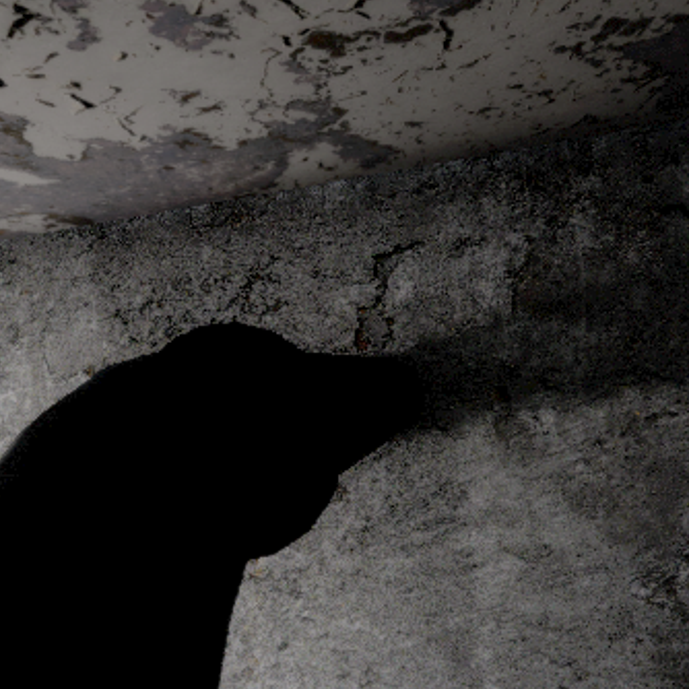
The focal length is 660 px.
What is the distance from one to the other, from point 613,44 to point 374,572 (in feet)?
12.8

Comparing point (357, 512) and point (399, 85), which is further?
point (357, 512)

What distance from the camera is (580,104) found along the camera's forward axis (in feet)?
14.1

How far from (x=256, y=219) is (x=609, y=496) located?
11.3ft

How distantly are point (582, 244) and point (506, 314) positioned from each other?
2.39 feet

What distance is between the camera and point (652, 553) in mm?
4742

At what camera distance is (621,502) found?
480 cm

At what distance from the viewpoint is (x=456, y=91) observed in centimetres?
388

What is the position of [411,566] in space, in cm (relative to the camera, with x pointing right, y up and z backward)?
(51, -173, -510)

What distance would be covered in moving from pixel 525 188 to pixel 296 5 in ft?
8.86

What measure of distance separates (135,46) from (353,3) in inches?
39.3

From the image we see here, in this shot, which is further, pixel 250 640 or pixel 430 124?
pixel 250 640

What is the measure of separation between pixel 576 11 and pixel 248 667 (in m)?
5.12

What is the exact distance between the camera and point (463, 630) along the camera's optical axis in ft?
16.4

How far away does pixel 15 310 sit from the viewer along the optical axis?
5.97m

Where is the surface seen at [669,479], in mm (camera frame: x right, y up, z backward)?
(2264, -956, -4736)

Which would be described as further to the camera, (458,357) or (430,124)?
(458,357)

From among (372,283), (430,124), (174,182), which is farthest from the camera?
(372,283)

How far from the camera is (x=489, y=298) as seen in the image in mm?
5045

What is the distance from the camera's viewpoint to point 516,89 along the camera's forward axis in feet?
13.0

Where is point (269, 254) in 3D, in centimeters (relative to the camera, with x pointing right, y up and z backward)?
(-63, 73, -544)

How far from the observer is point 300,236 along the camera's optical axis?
539 cm

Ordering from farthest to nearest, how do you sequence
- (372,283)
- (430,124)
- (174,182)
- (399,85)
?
(372,283)
(174,182)
(430,124)
(399,85)
